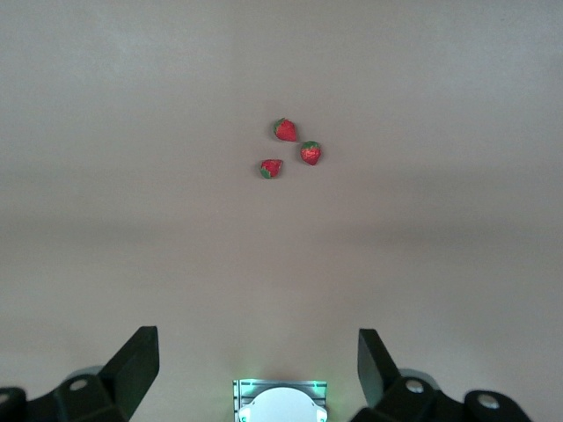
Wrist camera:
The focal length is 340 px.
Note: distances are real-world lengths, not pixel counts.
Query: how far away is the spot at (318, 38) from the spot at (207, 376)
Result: 26.2 inches
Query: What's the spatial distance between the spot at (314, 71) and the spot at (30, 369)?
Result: 31.9 inches
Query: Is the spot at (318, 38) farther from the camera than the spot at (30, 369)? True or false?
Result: false
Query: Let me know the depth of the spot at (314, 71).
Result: 20.2 inches
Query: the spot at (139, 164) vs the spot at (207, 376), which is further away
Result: the spot at (207, 376)
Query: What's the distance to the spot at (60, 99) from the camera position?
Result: 20.8 inches
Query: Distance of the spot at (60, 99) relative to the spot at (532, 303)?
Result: 35.4 inches
